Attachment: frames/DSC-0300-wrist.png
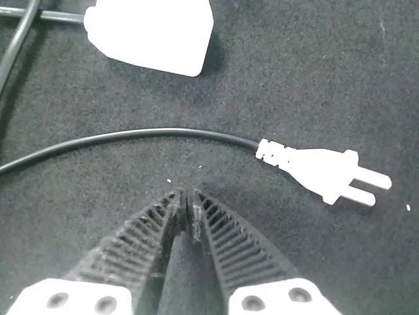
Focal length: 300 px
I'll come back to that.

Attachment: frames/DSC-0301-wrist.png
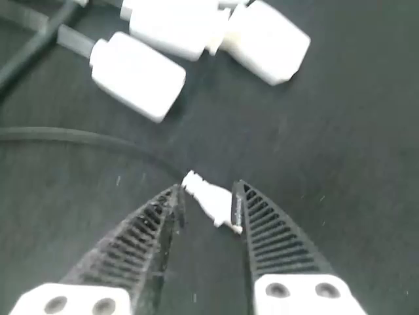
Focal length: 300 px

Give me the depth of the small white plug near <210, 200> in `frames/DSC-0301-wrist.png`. 7.8 in
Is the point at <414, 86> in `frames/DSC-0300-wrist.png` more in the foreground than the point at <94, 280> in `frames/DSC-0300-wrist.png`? no
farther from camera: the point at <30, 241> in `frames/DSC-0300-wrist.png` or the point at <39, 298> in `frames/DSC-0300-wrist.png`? the point at <30, 241> in `frames/DSC-0300-wrist.png`
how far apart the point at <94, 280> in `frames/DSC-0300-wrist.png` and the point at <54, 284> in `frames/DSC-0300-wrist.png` 0.4 in
